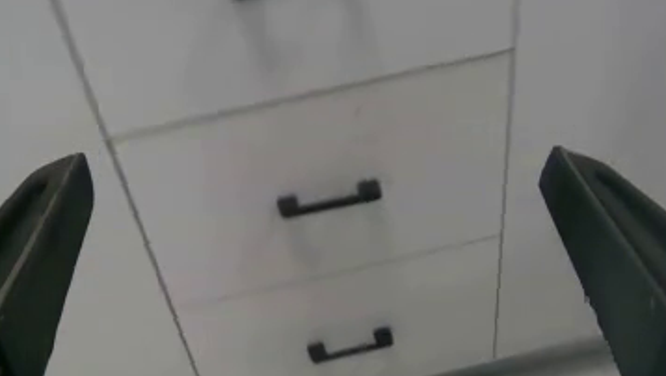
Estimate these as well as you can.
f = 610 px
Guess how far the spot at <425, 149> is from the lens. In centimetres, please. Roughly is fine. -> 63 cm.
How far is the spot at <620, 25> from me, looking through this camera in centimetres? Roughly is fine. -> 61 cm.
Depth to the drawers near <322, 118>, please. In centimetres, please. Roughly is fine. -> 57 cm.
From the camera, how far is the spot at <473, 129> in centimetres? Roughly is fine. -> 63 cm.
